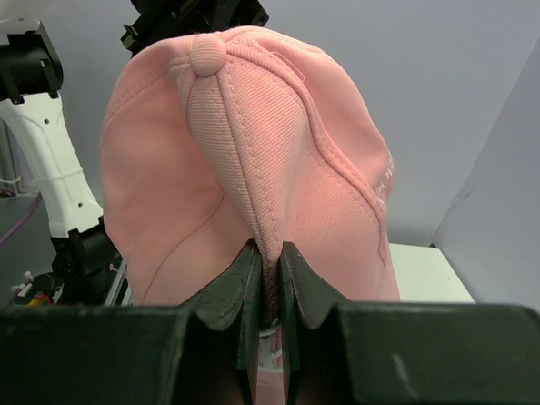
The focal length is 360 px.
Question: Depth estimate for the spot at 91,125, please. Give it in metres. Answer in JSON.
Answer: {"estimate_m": 0.748}

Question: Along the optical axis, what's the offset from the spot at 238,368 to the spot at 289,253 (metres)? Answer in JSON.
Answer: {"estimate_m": 0.058}

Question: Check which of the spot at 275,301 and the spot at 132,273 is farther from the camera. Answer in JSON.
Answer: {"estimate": "spot at 132,273"}

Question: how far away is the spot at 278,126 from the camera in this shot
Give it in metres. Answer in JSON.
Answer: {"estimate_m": 0.132}

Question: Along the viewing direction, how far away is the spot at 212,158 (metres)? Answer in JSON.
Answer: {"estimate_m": 0.134}

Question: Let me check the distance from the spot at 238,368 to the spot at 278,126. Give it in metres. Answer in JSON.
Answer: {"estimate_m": 0.090}

